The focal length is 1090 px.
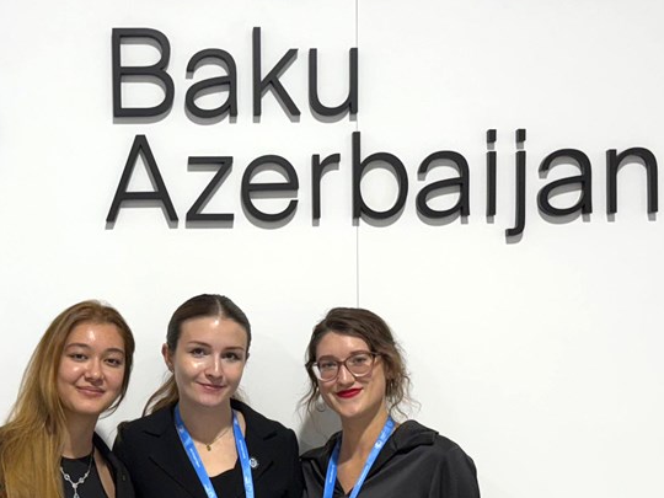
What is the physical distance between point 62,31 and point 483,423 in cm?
161

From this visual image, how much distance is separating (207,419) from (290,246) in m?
0.61

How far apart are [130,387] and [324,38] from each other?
1.11 meters

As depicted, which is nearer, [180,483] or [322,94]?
[180,483]

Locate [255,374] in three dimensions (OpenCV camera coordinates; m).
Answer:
(-0.21, 0.35, 3.02)

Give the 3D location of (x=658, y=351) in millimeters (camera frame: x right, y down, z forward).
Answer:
(910, 290, 3214)

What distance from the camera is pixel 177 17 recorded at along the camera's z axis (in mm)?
3015

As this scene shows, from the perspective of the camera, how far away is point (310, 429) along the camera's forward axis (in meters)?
3.07

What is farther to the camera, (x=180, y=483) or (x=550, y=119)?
(x=550, y=119)

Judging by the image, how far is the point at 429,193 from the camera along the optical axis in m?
3.10

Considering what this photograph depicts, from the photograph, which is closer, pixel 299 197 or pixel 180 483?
pixel 180 483

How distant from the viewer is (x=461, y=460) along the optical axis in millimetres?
2613

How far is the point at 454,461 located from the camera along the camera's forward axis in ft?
8.52

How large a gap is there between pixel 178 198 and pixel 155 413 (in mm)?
638

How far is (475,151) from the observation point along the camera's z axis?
3139mm

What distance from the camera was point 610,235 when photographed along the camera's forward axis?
3200 mm

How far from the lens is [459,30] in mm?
3136

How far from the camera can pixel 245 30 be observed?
3045mm

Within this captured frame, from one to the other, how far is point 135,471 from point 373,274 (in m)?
0.90

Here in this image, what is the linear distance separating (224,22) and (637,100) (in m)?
1.18

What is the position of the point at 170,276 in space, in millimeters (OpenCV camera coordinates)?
(-447, 74, 2980)
